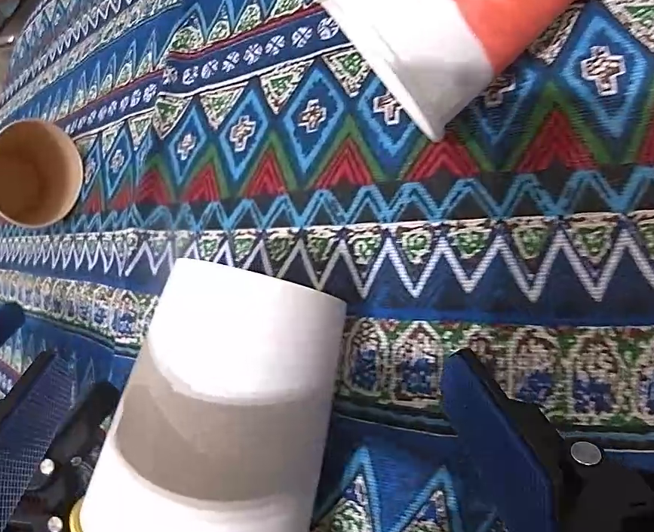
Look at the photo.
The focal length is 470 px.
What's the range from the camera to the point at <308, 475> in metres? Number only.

0.122

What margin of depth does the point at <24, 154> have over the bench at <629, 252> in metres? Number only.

0.167

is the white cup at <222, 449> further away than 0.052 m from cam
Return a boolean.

True

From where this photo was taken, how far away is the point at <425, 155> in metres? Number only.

0.147

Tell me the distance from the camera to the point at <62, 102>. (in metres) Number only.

0.331

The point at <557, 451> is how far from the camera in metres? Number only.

0.075

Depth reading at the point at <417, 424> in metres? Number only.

0.134

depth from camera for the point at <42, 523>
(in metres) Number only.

0.149

